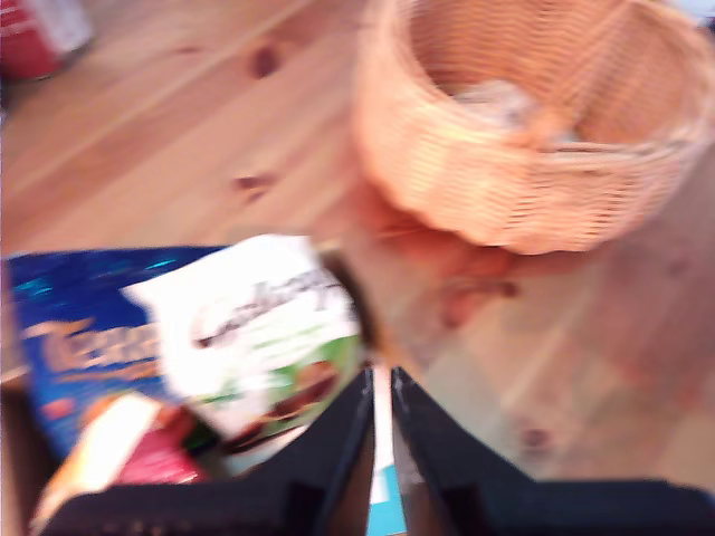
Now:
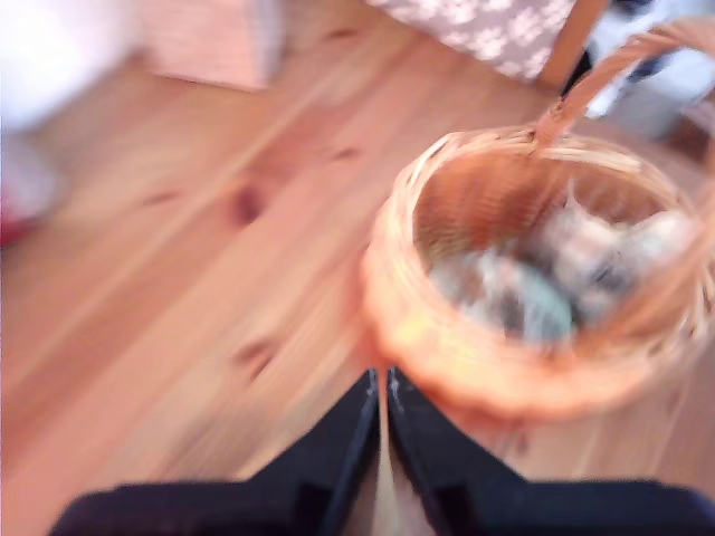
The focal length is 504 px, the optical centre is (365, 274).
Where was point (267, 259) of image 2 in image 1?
[277, 107]
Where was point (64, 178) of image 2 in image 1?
[102, 28]
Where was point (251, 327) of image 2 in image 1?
[253, 161]
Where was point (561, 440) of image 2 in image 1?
[551, 288]
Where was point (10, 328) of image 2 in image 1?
[34, 141]
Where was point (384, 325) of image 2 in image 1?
[368, 120]
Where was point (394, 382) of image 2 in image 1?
on the gripper
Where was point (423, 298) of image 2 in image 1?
[405, 77]
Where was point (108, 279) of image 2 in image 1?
[127, 110]
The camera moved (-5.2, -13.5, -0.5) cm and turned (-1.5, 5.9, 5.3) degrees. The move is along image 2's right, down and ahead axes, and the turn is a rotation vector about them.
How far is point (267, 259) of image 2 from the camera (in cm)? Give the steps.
In image 1: (277, 107)
Lens distortion: small
With the camera's turn undone = (277, 107) rotated by (1.5, -5.9, -5.3) degrees = (205, 99)
Disparity in y = 99 - 259 = -160 px
Pixels from centre = 99 - 274 = -175 px
Depth = (focal length × move down - pixels from centre × move ahead) / disparity = (504 × (-13.5) - (-175) × (-0.5)) / (-160) = (-6804 - 87.5) / (-160) = -6891.5 / (-160) = 43.1 cm
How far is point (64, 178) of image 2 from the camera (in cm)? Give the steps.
In image 1: (102, 28)
Lens distortion: small
With the camera's turn undone = (102, 28) rotated by (1.5, -5.9, -5.3) degrees = (3, 25)
Disparity in y = 25 - 178 = -153 px
Pixels from centre = 25 - 274 = -249 px
Depth = (focal length × move down - pixels from centre × move ahead) / disparity = (504 × (-13.5) - (-249) × (-0.5)) / (-153) = (-6804 - 124.5) / (-153) = -6928.5 / (-153) = 45.3 cm
